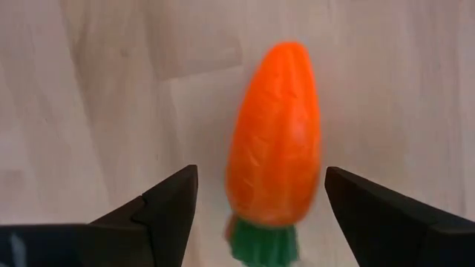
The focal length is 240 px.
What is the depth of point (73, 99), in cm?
14.1
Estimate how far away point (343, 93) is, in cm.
11.7
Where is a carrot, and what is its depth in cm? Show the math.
Position in the image: (274, 165)
Edges: (229, 153), (320, 156)
Apparent size = √((320 - 229)² + (156 - 153)²) = 91 px
Actual size ≈ 3.7 cm
Distance from the camera = focal length · actual size / apparent size = 240 · 3.7 / 91 = 9.8 cm
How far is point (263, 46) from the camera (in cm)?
12.0
